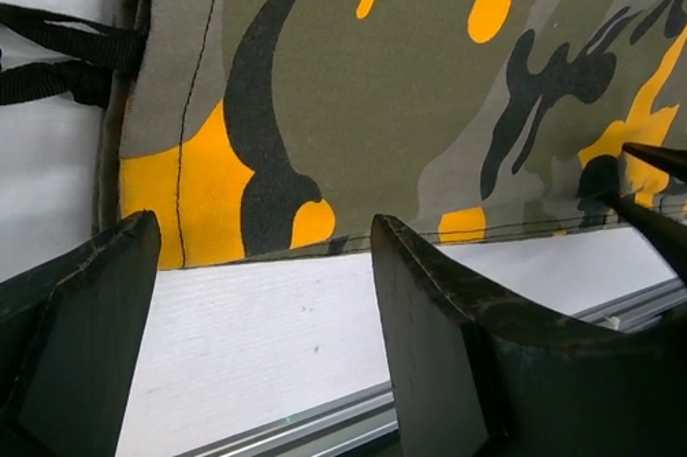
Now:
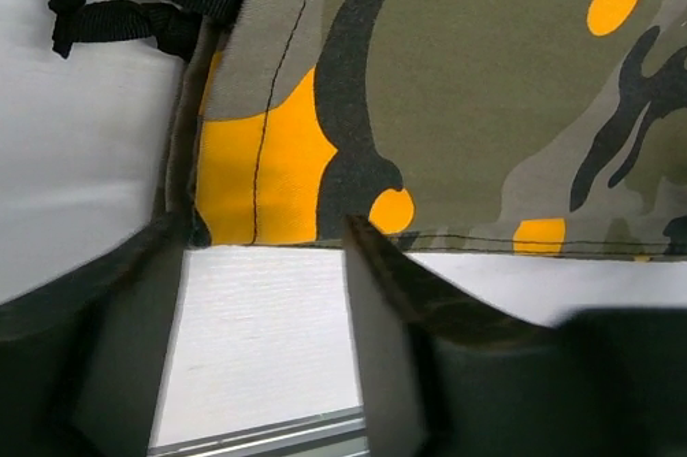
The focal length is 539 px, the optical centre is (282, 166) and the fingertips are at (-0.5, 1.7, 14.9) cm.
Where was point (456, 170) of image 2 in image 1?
[371, 176]
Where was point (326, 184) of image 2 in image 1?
[246, 204]
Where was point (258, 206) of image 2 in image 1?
[184, 231]
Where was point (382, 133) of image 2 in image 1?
[296, 152]
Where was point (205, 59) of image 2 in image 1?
[119, 105]
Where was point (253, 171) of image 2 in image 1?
[175, 200]
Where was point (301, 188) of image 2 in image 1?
[223, 210]
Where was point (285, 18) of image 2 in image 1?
[186, 61]
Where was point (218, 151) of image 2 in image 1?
[138, 185]
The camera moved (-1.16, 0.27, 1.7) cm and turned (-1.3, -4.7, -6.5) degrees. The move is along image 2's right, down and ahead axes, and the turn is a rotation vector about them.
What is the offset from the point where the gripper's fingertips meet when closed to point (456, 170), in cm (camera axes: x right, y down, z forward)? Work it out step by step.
In image 1: (371, 176)
Lens distortion: small
Without the rotation = (371, 176) rotated by (1.3, 4.7, 6.5) degrees = (416, 177)
Shift in x = 416 - 456 = -40 px
Pixels from centre = 416 - 282 = 134 px
Depth = (focal length × move right - pixels from centre × move ahead) / shift = (539 × (-1.16) - 134 × 1.7) / (-40) = (-625.24 - 227.8) / (-40) = -853.04 / (-40) = 21.3 cm
Right of the camera = (x - centre x) × depth / focal length = (456 - 282) × 21.3 / 539 = 6.9 cm
Down from the camera = (y - centre y) × depth / focal length = (170 - 166) × 21.3 / 539 = 0.2 cm
Offset = (right, down, depth) - fingertips = (6.9, 0.2, 21.3) - (-0.5, 1.7, 14.9) = (7.4, -1.5, 6.4) cm
Between the fingers? no
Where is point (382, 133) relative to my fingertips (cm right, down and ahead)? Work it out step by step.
In image 1: (296, 152)
Lens distortion: small
Without the rotation = (296, 152) rotated by (1.3, 4.7, 6.5) degrees = (343, 144)
Shift in x = 343 - 382 = -39 px
Pixels from centre = 343 - 282 = 61 px
Depth = (focal length × move right - pixels from centre × move ahead) / shift = (539 × (-1.16) - 61 × 1.7) / (-39) = (-625.24 - 103.7) / (-39) = -728.94 / (-39) = 18.7 cm
Right of the camera = (x - centre x) × depth / focal length = (382 - 282) × 18.7 / 539 = 3.5 cm
Down from the camera = (y - centre y) × depth / focal length = (133 - 166) × 18.7 / 539 = -1.1 cm
Offset = (right, down, depth) - fingertips = (3.5, -1.1, 18.7) - (-0.5, 1.7, 14.9) = (4.0, -2.8, 3.8) cm
Between the fingers? no
